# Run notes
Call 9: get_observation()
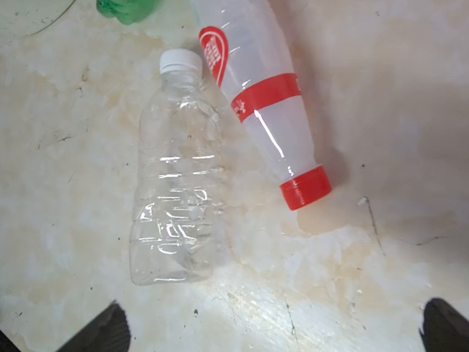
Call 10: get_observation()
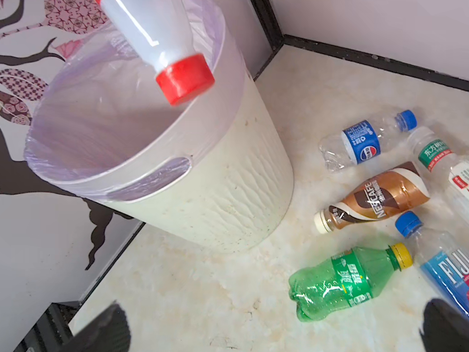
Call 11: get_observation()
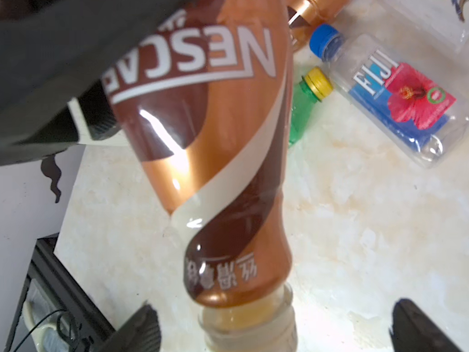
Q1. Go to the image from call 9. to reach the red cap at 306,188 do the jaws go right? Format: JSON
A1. {"answer": true}

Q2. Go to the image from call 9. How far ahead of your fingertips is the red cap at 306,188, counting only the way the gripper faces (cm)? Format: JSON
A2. {"answer_cm": 9.0}

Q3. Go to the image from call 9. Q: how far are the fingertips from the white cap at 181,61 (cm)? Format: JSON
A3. {"answer_cm": 18.5}

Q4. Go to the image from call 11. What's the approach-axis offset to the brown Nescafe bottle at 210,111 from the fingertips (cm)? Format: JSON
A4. {"answer_cm": 1.2}

